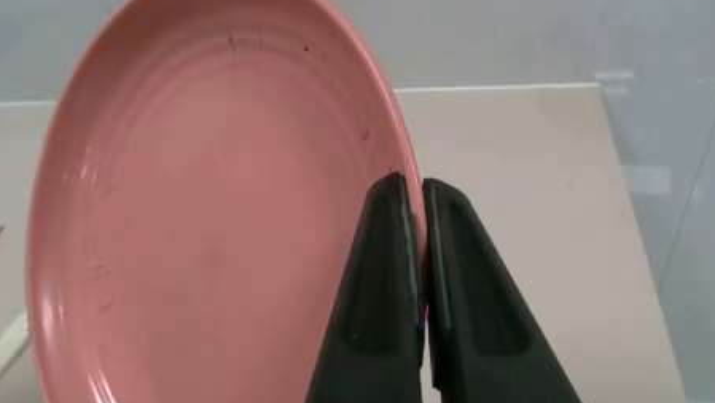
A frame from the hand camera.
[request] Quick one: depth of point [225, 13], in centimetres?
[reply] Somewhere near 19.3 cm.
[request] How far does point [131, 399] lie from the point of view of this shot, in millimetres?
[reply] Roughly 224 mm.
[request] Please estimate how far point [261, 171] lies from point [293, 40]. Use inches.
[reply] My estimate is 1.9 in.
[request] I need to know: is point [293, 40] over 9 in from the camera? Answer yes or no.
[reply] No
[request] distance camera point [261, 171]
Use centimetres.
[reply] It's 19.5 cm away.
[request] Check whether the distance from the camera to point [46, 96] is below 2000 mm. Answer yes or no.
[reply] Yes
